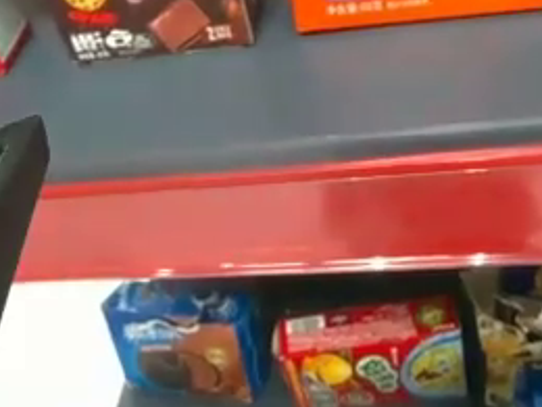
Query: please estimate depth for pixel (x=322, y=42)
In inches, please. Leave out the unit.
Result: 11.6
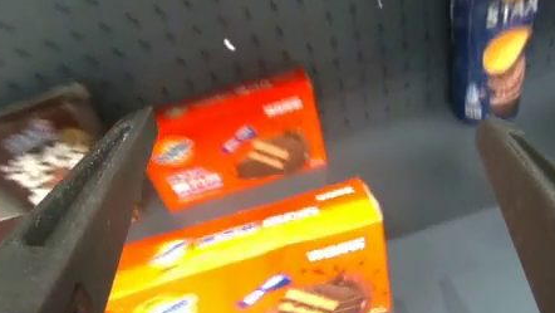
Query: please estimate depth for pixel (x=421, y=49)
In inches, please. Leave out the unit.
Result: 16.8
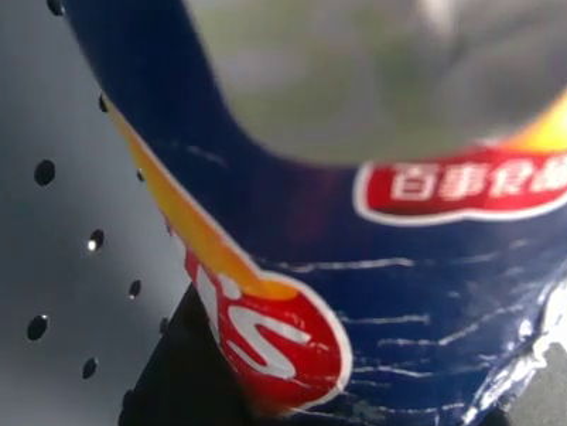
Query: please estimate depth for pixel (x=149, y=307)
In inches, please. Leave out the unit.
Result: 5.5
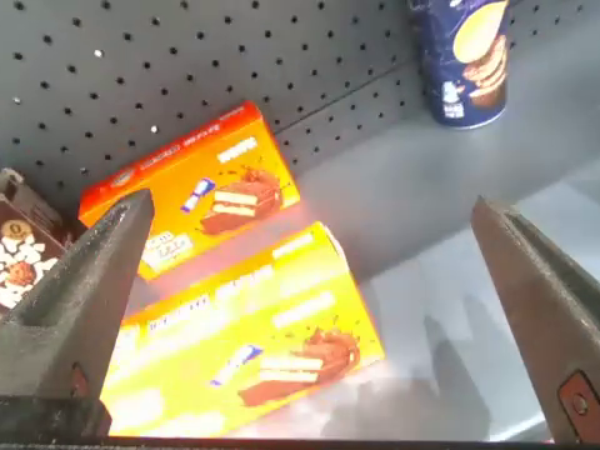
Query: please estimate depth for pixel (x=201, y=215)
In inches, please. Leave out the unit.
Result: 14.7
